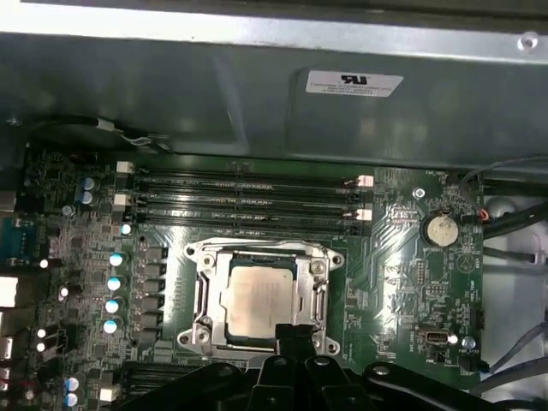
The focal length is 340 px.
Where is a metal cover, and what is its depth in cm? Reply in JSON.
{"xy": [318, 300], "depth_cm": 21.0}
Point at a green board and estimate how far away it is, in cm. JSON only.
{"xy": [402, 283], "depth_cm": 21.8}
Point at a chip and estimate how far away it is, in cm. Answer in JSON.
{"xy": [259, 298], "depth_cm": 20.8}
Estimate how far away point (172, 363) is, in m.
0.212
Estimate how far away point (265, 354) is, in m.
0.209
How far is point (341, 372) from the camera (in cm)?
10.6
